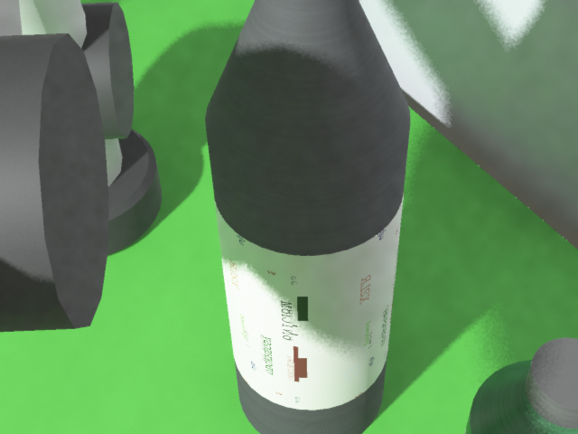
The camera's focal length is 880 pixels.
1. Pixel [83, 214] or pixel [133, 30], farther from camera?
Pixel [133, 30]
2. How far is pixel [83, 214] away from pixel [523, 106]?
37.9 centimetres
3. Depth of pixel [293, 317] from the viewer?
35.8 centimetres
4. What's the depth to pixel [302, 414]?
41.3 centimetres
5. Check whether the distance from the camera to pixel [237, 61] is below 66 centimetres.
Yes
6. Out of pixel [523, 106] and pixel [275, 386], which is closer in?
Pixel [275, 386]
